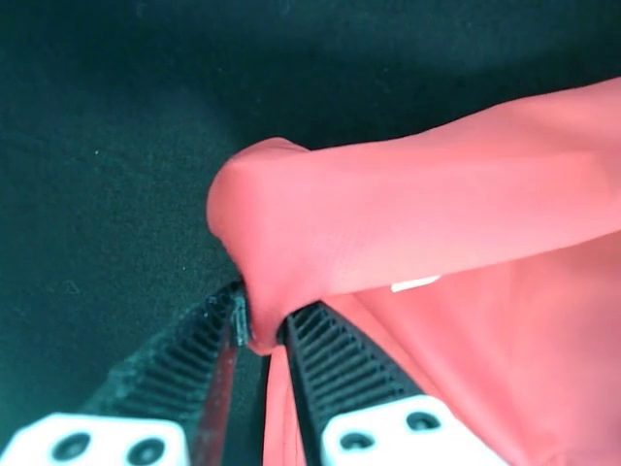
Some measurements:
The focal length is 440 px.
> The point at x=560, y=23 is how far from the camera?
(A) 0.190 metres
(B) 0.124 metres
A
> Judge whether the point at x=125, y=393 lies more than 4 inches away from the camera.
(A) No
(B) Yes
A
